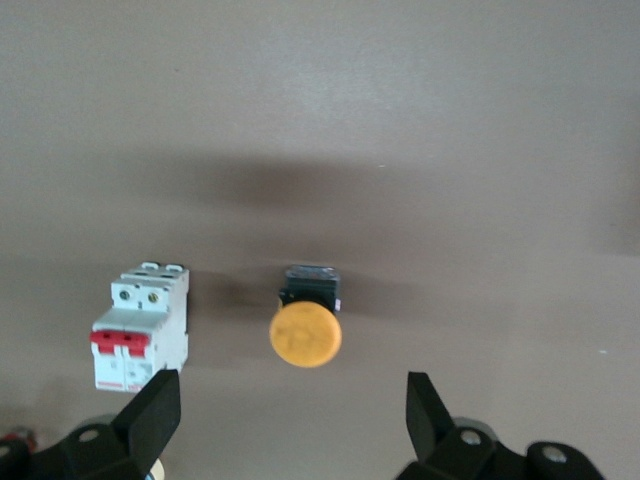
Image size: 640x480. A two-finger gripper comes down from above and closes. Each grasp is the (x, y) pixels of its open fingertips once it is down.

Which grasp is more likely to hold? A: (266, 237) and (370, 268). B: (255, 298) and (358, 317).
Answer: B

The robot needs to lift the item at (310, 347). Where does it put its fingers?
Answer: [[257, 312], [354, 314]]

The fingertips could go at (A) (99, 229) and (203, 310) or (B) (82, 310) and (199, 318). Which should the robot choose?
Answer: B

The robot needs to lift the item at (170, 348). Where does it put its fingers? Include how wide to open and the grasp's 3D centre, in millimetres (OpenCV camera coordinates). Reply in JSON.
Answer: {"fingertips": [[76, 311], [203, 359]], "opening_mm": 85, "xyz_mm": [-116, 61, 247]}

